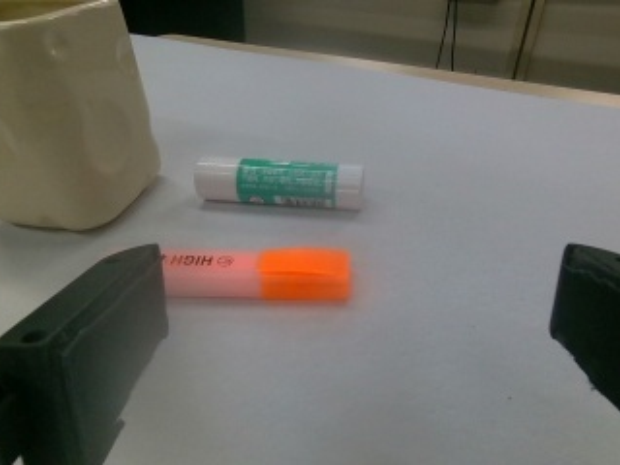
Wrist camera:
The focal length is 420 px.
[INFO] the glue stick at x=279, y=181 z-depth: 0.234 m.
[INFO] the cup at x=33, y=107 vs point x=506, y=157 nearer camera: The cup at x=33, y=107.
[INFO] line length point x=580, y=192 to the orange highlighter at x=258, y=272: 0.200 m.
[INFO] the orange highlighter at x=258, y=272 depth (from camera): 0.184 m.
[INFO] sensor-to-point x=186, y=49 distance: 0.536 m.
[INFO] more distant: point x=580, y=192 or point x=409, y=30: Point x=409, y=30.
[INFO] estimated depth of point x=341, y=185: 0.230 m.
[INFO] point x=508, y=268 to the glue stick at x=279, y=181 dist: 0.126 m.
